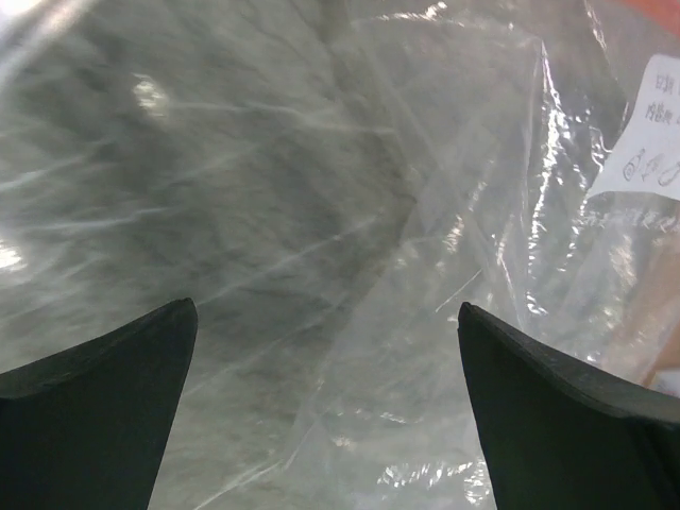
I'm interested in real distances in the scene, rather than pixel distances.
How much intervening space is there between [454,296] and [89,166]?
0.189 m

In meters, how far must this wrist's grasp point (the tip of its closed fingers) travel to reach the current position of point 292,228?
0.061

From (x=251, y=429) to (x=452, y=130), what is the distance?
0.176 m

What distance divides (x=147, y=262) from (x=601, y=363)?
13.31 inches

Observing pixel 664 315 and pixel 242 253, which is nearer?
pixel 242 253

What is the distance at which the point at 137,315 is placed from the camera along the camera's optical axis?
0.182 m

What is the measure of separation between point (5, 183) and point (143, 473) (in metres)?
0.104

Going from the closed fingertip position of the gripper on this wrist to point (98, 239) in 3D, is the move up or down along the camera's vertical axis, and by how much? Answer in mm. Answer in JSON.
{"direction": "up", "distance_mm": 24}

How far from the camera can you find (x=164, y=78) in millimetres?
158

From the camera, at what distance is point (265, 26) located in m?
0.167

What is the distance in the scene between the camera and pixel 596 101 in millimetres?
257

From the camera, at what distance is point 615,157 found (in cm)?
28.2

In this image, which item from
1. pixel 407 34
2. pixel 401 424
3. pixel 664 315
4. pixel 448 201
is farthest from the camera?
pixel 664 315

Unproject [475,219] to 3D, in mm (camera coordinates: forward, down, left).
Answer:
(246, -19, -73)

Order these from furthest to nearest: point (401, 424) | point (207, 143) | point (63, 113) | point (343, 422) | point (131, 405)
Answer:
1. point (401, 424)
2. point (343, 422)
3. point (207, 143)
4. point (63, 113)
5. point (131, 405)

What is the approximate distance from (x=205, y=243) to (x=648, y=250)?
318 millimetres

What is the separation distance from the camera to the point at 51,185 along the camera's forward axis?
0.154 metres

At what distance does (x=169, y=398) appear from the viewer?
130 millimetres

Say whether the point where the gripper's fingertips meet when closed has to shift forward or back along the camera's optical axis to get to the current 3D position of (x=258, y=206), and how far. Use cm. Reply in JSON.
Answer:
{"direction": "forward", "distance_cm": 4.0}

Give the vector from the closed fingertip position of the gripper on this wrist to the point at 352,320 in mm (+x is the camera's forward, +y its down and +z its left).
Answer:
(83, 15, -11)

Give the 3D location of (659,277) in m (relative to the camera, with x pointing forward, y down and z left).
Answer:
(0.334, 0.017, -0.236)

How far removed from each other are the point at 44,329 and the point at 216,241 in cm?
7.0

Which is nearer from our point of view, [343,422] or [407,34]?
[407,34]

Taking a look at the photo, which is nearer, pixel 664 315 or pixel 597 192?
pixel 597 192

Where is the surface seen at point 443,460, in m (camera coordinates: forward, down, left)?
(0.309, 0.140, -0.071)

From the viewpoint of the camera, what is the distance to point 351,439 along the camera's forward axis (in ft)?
0.858

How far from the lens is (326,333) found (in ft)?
0.747
